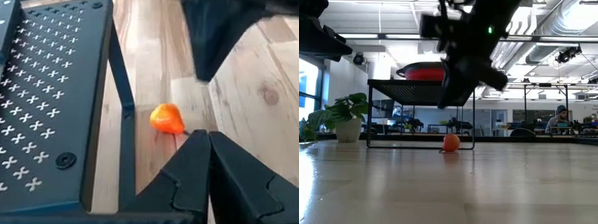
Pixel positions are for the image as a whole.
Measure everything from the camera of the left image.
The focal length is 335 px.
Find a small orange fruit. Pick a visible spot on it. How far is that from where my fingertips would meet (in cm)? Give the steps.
Where the fingertips would meet: at (210, 153), depth ≈ 11.0 cm
Small orange fruit: at (168, 119), depth ≈ 33.3 cm
Ahead = object depth - fingertip depth = 33.3 - 11.0 = 22.3 cm
Right of the fingertips ≈ -2.1 cm
Down from the fingertips ≈ 0.5 cm
Straight-line distance = sqrt(ahead^2 + right^2 + down^2) = sqrt(22.3^2 + (-2.1)^2 + 0.5^2) = 22.4 cm
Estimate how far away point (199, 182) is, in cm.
7.1
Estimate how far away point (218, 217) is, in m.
0.09
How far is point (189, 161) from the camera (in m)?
0.08
